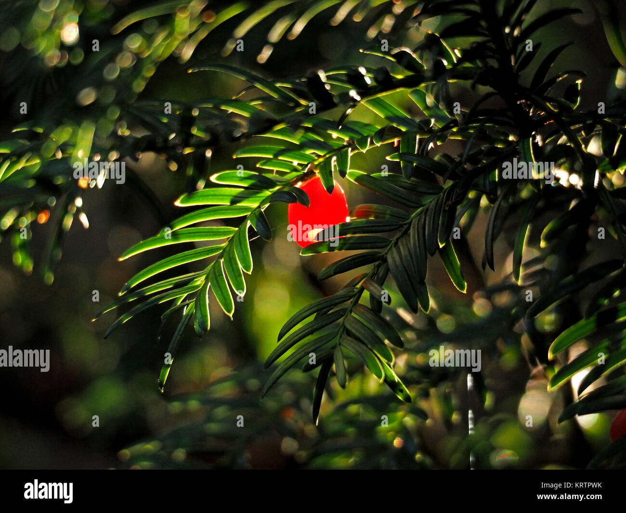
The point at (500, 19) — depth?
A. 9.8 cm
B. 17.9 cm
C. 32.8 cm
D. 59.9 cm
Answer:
A
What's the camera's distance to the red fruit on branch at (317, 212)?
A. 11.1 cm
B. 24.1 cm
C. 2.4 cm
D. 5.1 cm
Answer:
A
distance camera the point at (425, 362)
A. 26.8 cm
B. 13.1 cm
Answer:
B
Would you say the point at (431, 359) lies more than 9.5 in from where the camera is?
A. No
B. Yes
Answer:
A
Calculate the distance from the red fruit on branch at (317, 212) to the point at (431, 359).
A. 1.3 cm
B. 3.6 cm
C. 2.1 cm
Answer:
B
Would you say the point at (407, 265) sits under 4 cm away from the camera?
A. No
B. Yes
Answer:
A
